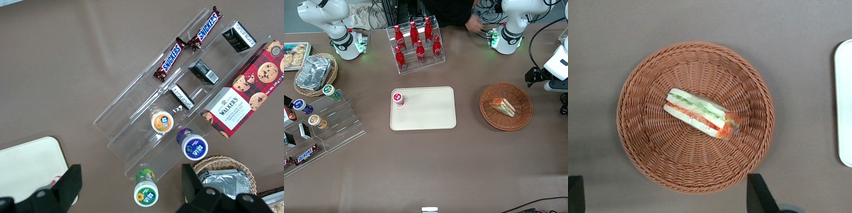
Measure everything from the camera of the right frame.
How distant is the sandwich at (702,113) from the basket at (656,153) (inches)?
6.7 inches or so.
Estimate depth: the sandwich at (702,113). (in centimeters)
It's roughly 47.0 centimeters from the lens.
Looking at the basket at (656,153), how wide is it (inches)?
11.6 inches wide.
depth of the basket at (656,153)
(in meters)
Close to 0.576 meters.
